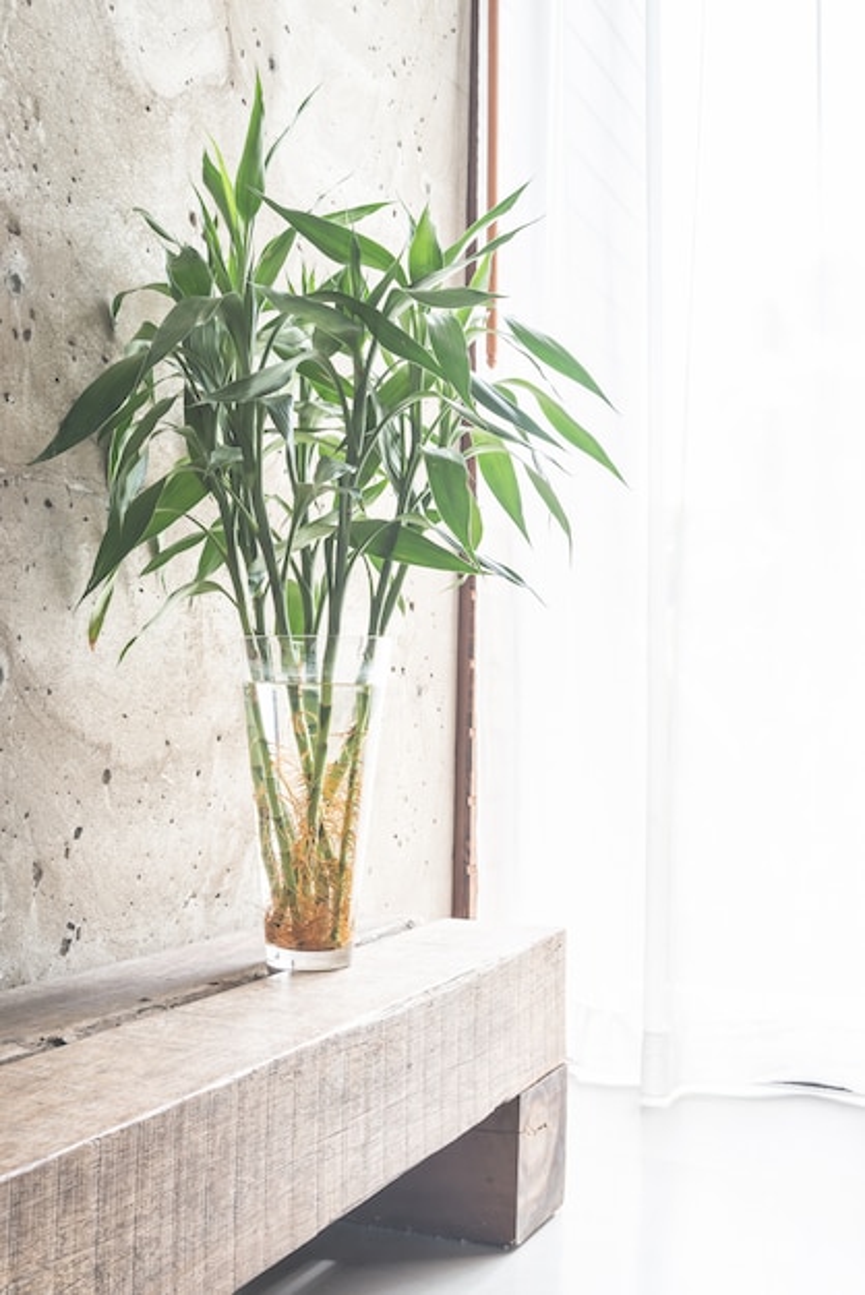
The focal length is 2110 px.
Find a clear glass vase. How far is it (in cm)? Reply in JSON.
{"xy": [311, 789], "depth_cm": 154.4}
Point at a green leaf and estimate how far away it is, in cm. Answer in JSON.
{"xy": [251, 160], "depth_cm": 156.5}
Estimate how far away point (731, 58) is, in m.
2.171
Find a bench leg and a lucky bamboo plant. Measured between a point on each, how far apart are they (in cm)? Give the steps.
Bench leg: at (487, 1176), depth ≈ 170.7 cm
Lucky bamboo plant: at (313, 441), depth ≈ 164.9 cm
Difference in the image plane ≈ 60.3 cm
Depth difference = 170.7 − 164.9 = 5.8 cm
Distance = √(difference in the image plane² + depth difference²) = √(60.3² + 5.8²) = 60.6 cm
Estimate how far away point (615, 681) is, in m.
2.230
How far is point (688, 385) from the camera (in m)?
2.173
